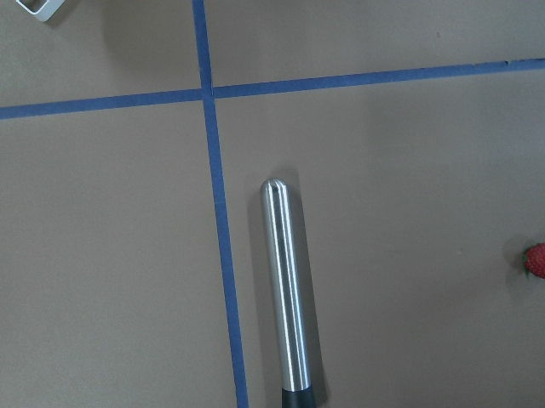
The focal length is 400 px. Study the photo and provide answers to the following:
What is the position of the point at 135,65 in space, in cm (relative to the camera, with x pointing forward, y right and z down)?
(33.0, -11.4, -11.7)

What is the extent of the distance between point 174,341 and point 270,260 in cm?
10.6

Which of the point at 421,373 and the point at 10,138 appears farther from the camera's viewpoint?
the point at 421,373

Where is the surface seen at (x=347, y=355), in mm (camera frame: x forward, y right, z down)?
(344, 65, 130)

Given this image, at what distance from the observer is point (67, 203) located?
1.079 feet

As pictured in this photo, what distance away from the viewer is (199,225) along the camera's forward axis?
13.20 inches

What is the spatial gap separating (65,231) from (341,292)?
23.8 centimetres

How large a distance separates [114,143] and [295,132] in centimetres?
15.2

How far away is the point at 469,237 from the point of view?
13.72 inches

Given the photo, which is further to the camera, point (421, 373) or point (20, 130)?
point (421, 373)

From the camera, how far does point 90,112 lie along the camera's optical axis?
32.9 centimetres

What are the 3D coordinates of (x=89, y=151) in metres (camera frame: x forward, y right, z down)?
(0.329, -0.152, -0.046)

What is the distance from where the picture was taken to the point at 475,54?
0.347 m

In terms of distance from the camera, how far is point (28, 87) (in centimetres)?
32.6

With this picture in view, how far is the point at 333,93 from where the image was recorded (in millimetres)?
340

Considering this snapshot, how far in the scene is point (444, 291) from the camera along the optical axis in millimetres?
348

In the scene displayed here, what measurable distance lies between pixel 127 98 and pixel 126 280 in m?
0.152

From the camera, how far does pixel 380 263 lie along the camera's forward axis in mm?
344

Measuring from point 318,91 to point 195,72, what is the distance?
4.16 inches

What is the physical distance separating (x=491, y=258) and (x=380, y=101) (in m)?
0.170
